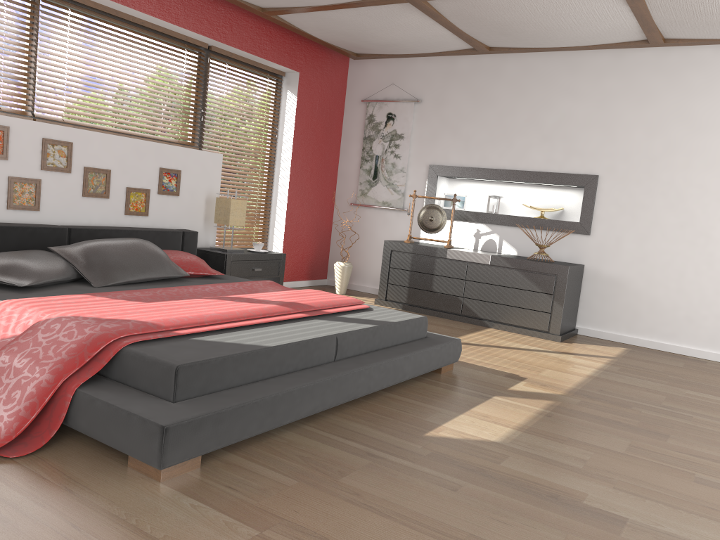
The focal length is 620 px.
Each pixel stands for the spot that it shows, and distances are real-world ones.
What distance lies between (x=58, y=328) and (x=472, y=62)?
4694 millimetres

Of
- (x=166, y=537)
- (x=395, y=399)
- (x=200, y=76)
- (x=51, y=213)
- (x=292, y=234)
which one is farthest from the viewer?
(x=292, y=234)

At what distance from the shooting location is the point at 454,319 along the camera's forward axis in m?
5.41

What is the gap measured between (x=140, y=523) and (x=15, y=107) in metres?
3.39

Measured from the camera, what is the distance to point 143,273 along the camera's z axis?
3.65 m

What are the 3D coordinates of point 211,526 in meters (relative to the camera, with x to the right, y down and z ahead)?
(-0.40, 0.69, 1.68)

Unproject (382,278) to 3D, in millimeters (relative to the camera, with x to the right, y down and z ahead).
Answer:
(213, 75, 5816)

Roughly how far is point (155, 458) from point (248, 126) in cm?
438

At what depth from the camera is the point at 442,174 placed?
238 inches

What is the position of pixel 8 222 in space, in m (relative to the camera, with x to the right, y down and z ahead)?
(-2.14, -0.29, 3.79)

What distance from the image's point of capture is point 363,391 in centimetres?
280

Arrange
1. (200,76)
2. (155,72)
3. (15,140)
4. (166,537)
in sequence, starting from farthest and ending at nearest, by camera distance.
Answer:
(200,76) > (155,72) > (15,140) > (166,537)

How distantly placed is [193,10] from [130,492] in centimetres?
408

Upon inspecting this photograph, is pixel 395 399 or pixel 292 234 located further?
pixel 292 234

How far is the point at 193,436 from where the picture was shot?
6.39ft

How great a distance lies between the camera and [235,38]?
524 centimetres

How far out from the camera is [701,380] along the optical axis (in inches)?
163

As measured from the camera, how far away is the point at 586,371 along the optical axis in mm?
4009

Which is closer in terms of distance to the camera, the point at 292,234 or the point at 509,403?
the point at 509,403

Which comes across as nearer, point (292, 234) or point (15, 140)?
point (15, 140)

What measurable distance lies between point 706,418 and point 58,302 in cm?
322

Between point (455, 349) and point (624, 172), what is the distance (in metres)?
2.60

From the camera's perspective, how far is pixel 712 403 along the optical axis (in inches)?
139
